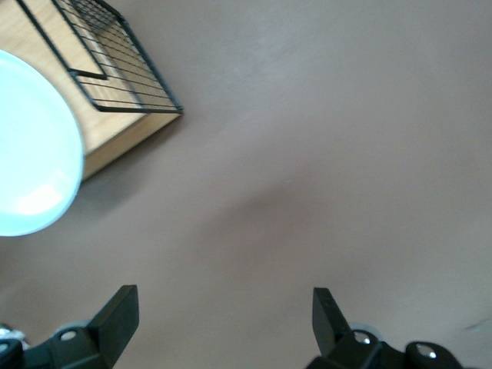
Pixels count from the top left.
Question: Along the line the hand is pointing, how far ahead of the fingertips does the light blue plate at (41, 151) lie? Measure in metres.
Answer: 0.152 metres

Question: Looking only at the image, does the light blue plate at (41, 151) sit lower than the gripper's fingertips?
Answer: No

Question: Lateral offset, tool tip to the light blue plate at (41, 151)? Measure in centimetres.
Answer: Left: 20.1 centimetres

